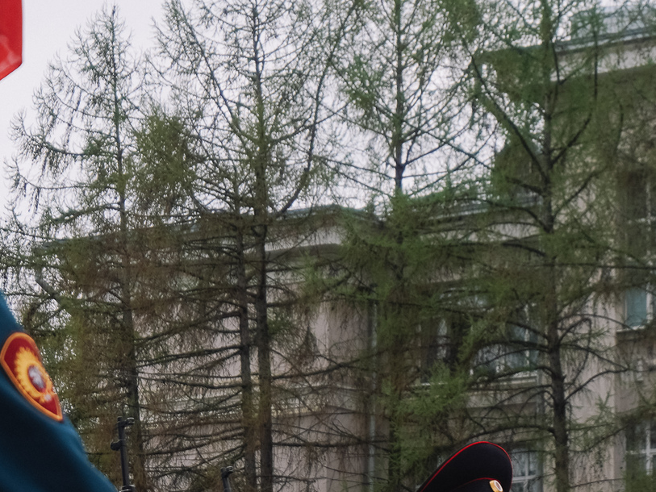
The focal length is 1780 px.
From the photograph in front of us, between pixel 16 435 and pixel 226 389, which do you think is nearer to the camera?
pixel 16 435

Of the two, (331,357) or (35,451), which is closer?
(35,451)

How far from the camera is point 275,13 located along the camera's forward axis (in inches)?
1109

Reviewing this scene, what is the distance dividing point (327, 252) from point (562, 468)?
541cm

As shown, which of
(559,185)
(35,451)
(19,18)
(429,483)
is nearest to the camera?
(35,451)

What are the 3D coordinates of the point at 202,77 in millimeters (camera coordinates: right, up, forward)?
(-1918, 2598, 28126)

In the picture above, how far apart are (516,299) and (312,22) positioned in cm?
571

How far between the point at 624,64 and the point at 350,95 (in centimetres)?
436

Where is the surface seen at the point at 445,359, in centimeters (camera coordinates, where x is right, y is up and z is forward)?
(177, -171, 2685)

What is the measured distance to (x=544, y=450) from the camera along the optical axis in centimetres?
2552

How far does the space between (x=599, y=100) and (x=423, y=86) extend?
351 cm

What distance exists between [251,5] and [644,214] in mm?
7412

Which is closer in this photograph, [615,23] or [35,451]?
[35,451]

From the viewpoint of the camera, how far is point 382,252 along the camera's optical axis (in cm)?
2676

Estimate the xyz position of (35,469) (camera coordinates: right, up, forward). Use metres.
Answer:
(-0.40, -0.31, 2.48)

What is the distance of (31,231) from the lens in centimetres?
2912

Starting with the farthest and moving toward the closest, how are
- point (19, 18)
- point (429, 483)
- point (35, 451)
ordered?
point (429, 483), point (19, 18), point (35, 451)

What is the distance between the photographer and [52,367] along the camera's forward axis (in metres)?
27.8

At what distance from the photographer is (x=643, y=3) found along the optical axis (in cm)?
2531

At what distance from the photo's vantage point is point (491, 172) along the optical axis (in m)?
26.1

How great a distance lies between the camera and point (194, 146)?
2768 cm

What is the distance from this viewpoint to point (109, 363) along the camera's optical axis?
2754 centimetres

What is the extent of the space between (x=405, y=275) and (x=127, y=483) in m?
18.8
